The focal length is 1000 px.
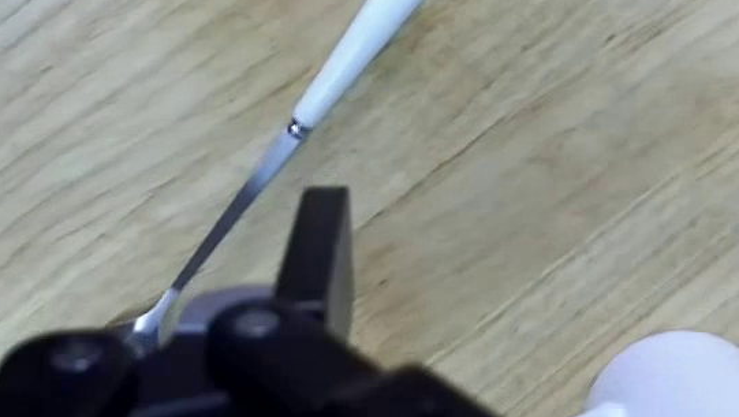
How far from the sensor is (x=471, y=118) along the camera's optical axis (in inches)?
12.74

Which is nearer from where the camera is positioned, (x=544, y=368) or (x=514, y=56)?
(x=514, y=56)

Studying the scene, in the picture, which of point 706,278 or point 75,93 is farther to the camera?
point 706,278

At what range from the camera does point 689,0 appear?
312mm

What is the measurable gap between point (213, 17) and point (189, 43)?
0.011m

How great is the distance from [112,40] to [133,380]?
8.73 inches

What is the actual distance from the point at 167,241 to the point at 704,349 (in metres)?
0.183

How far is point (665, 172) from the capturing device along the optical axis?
1.085ft

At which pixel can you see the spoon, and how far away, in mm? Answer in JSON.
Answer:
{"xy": [362, 45], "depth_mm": 308}

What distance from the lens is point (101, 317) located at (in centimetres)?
34.5

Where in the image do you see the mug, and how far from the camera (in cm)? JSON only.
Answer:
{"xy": [691, 391], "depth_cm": 31.2}

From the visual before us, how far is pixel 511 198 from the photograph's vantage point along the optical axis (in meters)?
0.333

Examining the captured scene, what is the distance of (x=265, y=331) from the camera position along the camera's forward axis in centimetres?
11.6

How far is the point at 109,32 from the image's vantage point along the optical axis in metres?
0.313

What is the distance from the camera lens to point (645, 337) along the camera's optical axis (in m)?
0.350

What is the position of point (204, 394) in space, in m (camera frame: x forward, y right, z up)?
(0.116, -0.018, -0.020)

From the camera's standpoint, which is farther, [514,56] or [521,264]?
[521,264]

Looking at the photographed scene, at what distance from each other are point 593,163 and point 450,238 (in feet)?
0.177

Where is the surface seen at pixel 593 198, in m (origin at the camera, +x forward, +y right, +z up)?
(0.333, 0.075, 0.003)
